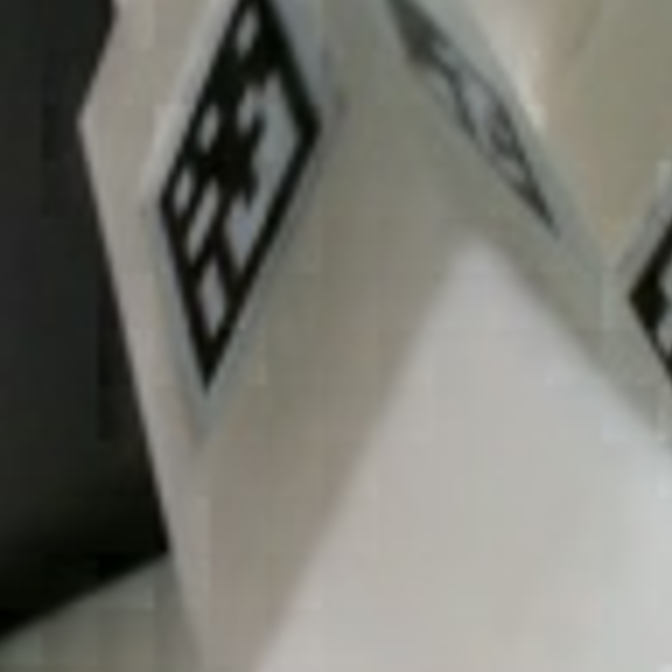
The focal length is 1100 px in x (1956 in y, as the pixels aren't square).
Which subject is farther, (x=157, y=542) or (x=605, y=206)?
(x=157, y=542)

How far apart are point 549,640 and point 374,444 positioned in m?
0.020

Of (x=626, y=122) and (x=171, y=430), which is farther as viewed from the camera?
(x=626, y=122)

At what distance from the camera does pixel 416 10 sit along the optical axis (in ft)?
0.386

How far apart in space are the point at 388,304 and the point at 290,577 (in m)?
0.015

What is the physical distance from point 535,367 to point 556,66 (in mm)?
83

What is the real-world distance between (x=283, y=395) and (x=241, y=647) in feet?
0.043

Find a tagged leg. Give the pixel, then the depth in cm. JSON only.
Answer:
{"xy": [395, 500], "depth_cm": 8.9}

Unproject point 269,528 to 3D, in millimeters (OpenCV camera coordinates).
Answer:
(-6, 9, 95)

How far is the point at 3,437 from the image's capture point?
0.187 meters

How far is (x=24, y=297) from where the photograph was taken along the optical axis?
18.1 cm

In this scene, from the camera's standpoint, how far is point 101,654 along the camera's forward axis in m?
0.188

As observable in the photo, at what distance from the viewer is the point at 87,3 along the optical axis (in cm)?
16.9

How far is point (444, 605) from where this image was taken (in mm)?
93

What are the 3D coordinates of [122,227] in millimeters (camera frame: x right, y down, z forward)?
(-25, -7, 127)

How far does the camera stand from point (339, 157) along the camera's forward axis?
3.88 inches

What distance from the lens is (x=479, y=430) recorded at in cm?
8.9

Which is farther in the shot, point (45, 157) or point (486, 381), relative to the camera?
point (45, 157)
